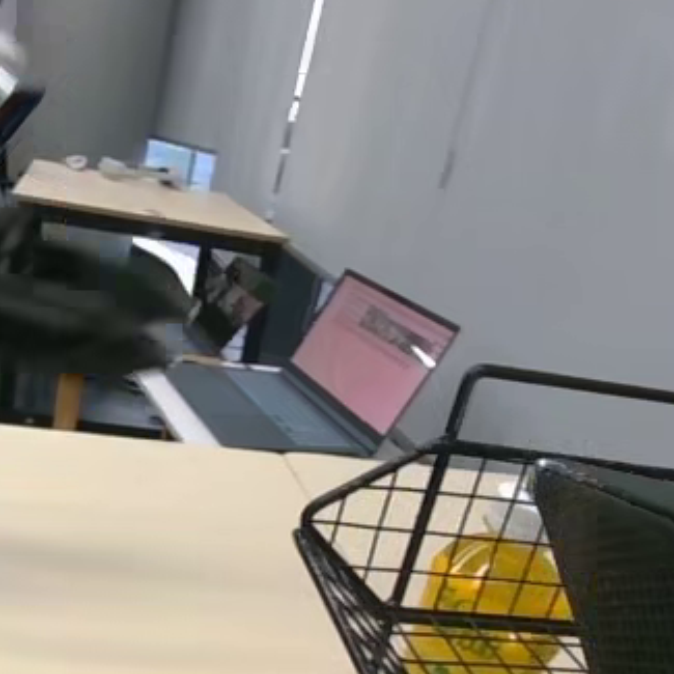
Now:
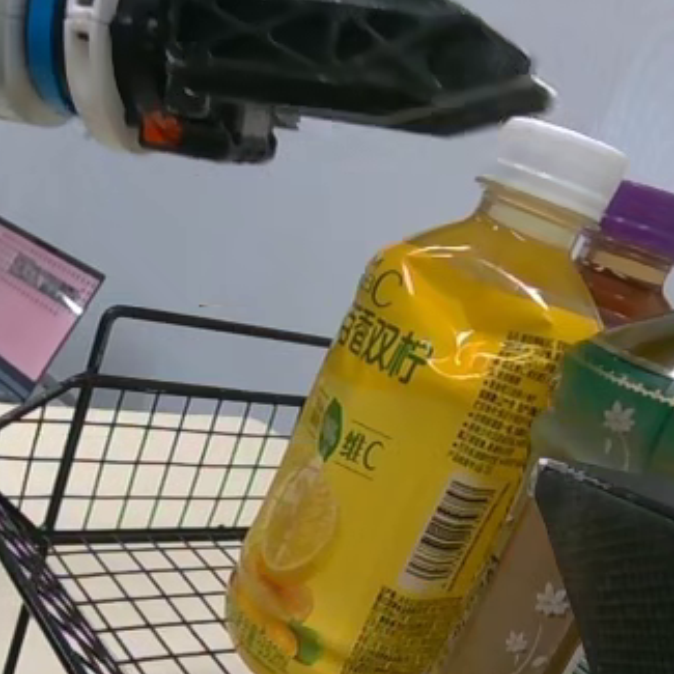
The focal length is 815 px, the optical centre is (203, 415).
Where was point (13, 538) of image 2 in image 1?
[354, 611]
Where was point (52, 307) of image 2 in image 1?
[404, 360]
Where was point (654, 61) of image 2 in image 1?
out of view
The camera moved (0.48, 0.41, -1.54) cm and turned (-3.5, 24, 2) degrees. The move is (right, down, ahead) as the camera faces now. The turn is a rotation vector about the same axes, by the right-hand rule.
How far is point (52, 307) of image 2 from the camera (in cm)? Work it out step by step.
In image 1: (404, 360)
Lens distortion: small
Without the rotation = (404, 360) rotated by (3.5, -24, -2) degrees = (54, 309)
Shift in x = 54 - 52 = 2 px, too small to triangulate
Depth by eye ≈ 106.5 cm
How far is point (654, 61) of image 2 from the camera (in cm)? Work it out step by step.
In image 1: out of view, so can't triangulate
Depth by eye ≈ 73.1 cm
